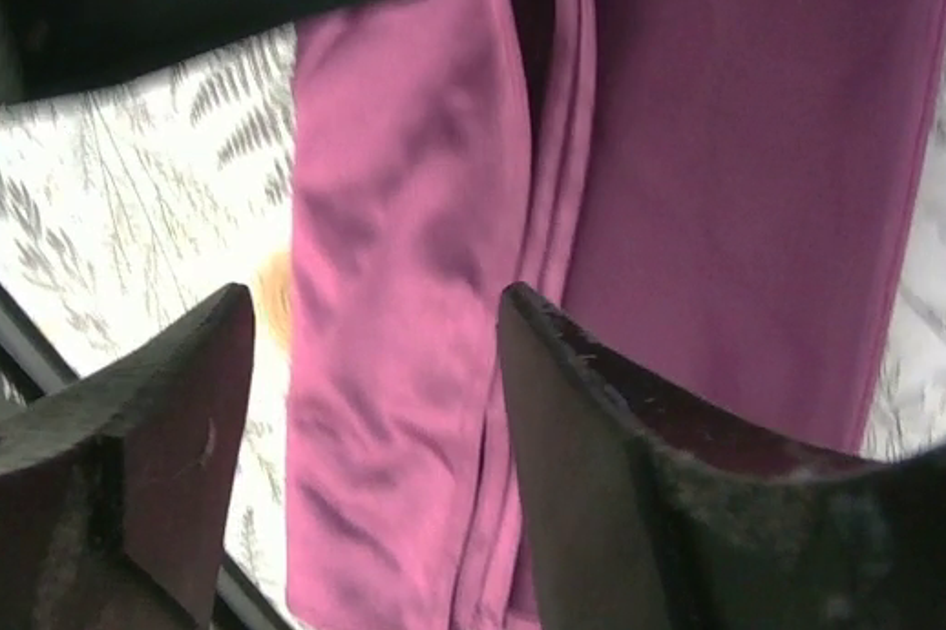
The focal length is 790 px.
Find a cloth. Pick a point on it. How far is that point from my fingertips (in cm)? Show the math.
Where the fingertips would meet: pixel (374, 300), depth ≈ 14.9 cm
Cloth: pixel (727, 42), depth ≈ 18.1 cm
Forward = object depth - fingertip depth = 18.1 - 14.9 = 3.2 cm
Right of the fingertips ≈ 8.1 cm
Down from the fingertips ≈ -5.5 cm
Distance = √(forward² + right² + down²) = √(3.2² + 8.1² + (-5.5)²) = 10.3 cm
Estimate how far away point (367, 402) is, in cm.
25.8
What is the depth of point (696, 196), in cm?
19.3
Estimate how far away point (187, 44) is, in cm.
13.4
